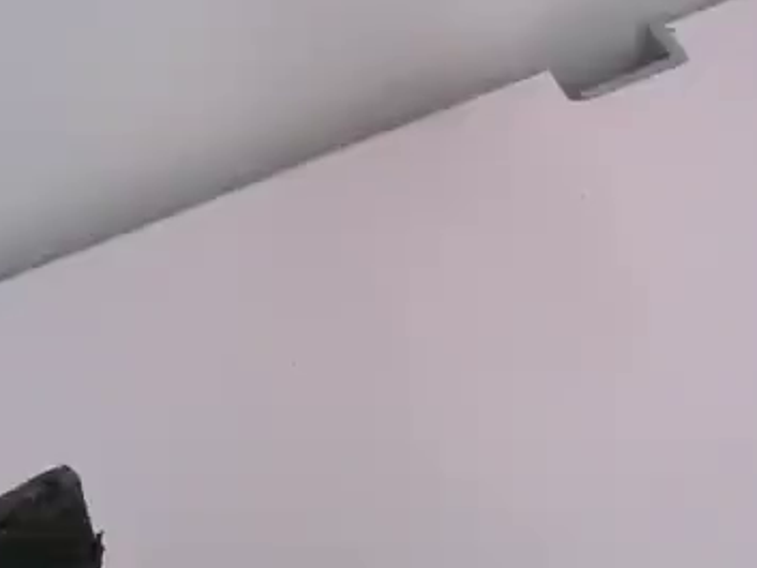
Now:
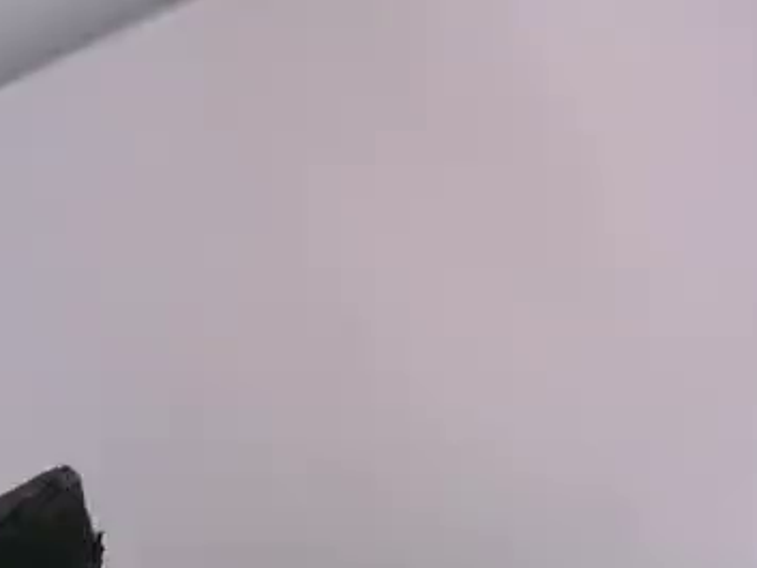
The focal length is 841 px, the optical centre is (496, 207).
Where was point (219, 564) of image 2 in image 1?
out of view
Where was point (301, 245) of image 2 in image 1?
[373, 410]
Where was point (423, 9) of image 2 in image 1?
[497, 189]
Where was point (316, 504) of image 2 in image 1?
out of view
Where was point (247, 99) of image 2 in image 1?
[330, 264]
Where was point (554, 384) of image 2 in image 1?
out of view
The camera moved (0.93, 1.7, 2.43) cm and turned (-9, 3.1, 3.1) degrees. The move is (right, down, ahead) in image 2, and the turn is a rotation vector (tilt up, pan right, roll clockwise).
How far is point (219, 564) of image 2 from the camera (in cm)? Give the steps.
Match in image 1: out of view, so can't triangulate
Depth ≈ 26.6 cm
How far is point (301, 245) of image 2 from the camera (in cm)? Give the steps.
Match in image 1: (373, 410)
Lens distortion: small
With the camera's turn undone = (373, 410) rotated by (9, -3.1, -3.1) degrees = (337, 283)
Parallax in y = 283 - 245 = 38 px
Pixels from centre = 283 - 207 = 76 px
Depth = (focal length * move down - pixels from centre * move ahead) / parallax = (841 * 1.7 - 76 * 2.43) / 38 = (1429.7 - 184.68) / 38 = 1245.02 / 38 = 32.8 cm
